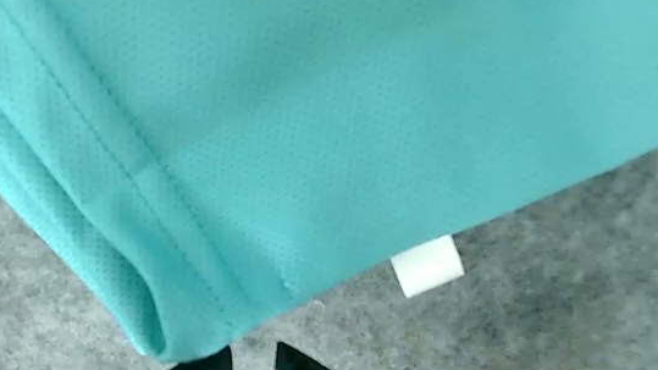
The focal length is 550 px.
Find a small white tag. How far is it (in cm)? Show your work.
Position in the image: (425, 265)
Edge pixels: (397, 278), (458, 253)
Apparent span = sqrt((458 - 397)**2 + (278 - 253)**2) = 66 px
Real span ~ 1.4 cm
Depth = focal length * real span / apparent span = 550 * 1.4 / 66 = 11.7 cm
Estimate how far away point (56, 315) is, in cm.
12.6
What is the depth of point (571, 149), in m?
0.116
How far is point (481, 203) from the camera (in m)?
0.119
